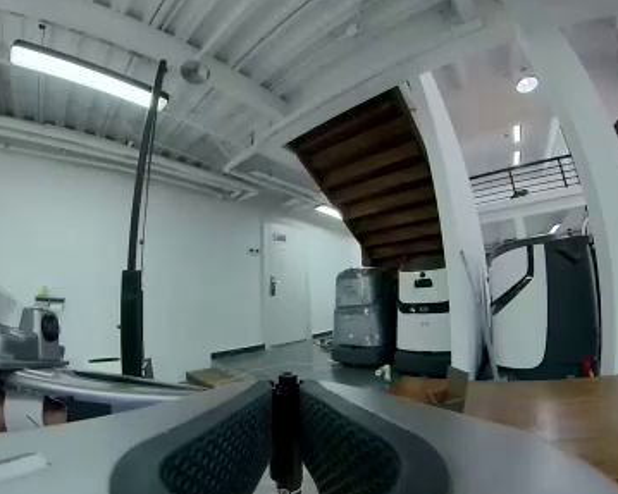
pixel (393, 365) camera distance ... 219.8 centimeters
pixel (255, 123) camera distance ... 244.7 centimeters
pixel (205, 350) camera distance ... 285.3 centimeters
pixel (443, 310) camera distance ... 200.5 centimeters
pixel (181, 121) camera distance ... 225.5 centimeters
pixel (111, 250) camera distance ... 225.2 centimeters
